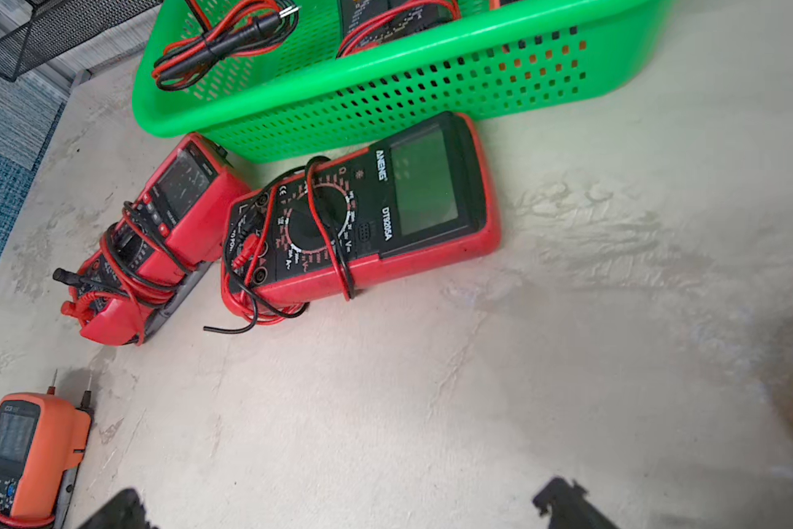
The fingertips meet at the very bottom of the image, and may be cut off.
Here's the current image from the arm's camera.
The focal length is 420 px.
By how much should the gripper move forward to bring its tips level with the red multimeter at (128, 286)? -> 22.3 centimeters
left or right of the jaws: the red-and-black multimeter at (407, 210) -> right
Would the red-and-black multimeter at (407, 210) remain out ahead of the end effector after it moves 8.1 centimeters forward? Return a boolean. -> true
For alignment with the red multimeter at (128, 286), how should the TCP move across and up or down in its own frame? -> left 17.1 centimeters / down 6.1 centimeters
